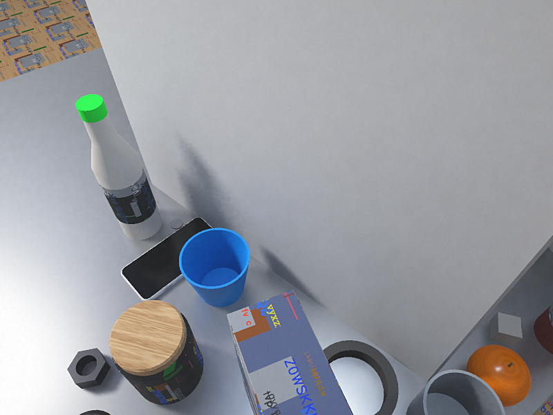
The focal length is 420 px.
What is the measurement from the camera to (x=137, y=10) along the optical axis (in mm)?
417

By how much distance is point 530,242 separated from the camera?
0.283 meters

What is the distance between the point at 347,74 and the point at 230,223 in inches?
13.43

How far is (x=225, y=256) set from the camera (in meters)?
0.589

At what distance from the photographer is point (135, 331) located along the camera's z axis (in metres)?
0.432

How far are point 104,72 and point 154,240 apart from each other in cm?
47.7

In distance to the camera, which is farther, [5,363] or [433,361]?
[5,363]

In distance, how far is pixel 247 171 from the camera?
1.552 feet

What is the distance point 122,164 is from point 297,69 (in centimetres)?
29.8

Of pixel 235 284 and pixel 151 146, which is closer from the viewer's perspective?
pixel 235 284

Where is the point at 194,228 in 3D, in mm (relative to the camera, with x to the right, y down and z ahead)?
(-124, 32, 643)

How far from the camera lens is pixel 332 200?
0.402 meters

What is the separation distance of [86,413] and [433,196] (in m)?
0.341

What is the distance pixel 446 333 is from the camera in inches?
16.33

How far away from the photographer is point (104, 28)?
48.4 centimetres

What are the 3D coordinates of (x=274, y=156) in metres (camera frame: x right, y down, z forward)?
(-0.002, -0.050, 0.420)

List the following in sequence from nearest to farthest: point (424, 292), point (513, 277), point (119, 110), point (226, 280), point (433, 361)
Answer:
point (513, 277)
point (424, 292)
point (433, 361)
point (226, 280)
point (119, 110)
